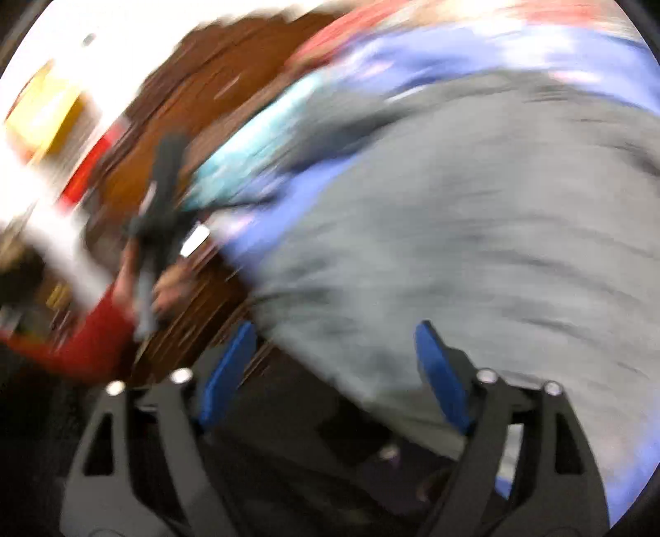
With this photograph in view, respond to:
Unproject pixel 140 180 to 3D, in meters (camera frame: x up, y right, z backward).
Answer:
(0.308, -0.721, -0.715)

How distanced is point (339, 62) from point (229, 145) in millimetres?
495

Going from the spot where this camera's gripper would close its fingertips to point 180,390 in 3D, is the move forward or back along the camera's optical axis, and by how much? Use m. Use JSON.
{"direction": "back", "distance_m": 0.061}

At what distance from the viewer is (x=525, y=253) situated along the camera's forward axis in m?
0.171

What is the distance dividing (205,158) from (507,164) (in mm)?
808

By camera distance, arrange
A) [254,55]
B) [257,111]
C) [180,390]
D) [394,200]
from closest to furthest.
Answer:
1. [180,390]
2. [394,200]
3. [257,111]
4. [254,55]

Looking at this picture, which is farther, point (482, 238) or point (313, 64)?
point (313, 64)

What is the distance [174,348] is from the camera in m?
0.582

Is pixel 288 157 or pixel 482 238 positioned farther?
pixel 288 157

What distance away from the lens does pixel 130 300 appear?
0.230m

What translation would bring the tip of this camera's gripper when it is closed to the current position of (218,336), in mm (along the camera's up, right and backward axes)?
(-177, -331, -533)

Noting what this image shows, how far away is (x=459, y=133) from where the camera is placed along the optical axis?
288 mm

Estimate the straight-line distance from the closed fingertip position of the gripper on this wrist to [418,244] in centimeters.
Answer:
14.5

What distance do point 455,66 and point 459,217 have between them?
0.493 m

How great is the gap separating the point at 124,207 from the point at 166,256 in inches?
31.42

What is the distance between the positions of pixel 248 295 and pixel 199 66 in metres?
0.921

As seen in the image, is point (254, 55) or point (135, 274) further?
point (254, 55)

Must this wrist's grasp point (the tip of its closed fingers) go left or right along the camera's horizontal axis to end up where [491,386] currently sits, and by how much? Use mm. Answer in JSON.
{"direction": "right", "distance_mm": 53}

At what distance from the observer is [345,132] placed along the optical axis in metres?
0.479

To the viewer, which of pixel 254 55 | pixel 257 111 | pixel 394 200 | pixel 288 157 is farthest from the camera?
pixel 254 55

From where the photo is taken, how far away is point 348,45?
2.081 feet

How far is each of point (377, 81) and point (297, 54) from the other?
1.337ft

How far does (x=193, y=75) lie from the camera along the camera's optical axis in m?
0.688

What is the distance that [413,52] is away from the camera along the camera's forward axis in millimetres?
506

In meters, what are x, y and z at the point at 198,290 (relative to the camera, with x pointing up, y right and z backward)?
(-0.071, -0.345, -0.587)

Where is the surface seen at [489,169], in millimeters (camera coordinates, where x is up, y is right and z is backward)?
(102, 171, -227)

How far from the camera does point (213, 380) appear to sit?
7.8 cm
